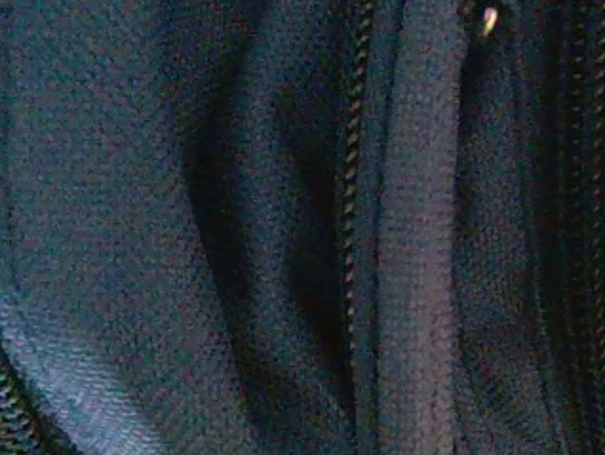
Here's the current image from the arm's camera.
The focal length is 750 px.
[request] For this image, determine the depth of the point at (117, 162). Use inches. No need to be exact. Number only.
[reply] 3
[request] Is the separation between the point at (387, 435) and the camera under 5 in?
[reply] Yes
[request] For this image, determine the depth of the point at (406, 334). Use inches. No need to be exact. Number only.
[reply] 3
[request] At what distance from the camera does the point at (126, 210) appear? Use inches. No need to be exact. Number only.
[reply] 3
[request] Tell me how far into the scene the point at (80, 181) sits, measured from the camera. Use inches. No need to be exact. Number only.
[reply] 3
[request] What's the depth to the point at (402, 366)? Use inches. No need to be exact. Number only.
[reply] 3
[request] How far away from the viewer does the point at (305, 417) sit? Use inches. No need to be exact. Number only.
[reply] 3
